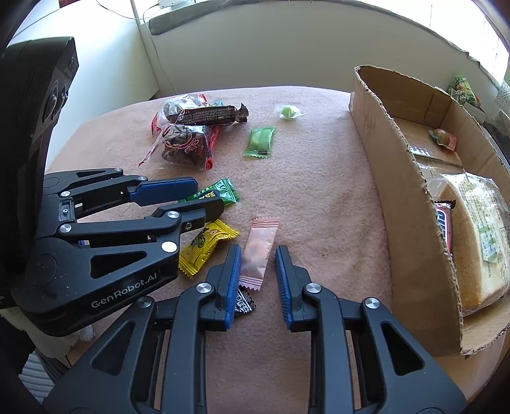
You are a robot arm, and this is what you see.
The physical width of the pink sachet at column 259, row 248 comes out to 0.7 inches.
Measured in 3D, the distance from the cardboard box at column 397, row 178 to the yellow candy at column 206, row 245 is 5.1 inches.
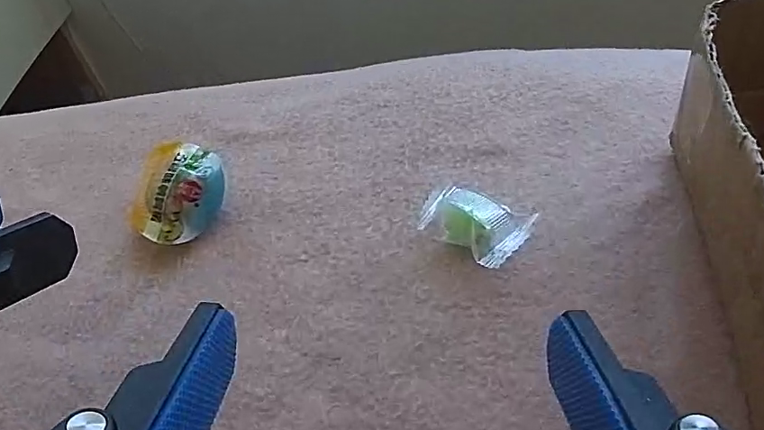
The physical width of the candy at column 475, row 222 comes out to 0.7 inches.
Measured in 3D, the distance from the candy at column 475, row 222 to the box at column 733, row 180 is 3.0 inches.
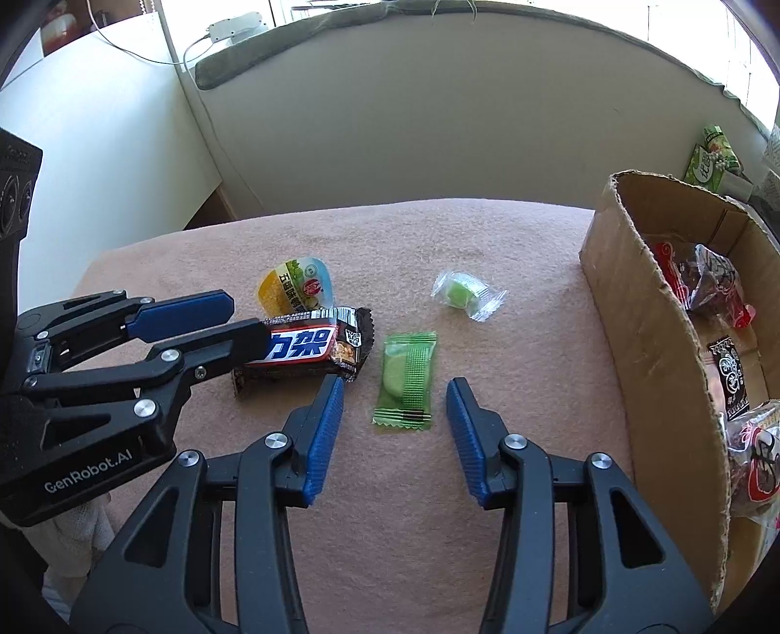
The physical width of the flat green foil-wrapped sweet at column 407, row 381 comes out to 0.9 inches.
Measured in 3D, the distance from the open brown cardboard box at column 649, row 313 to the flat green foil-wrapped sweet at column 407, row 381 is 4.1 inches.
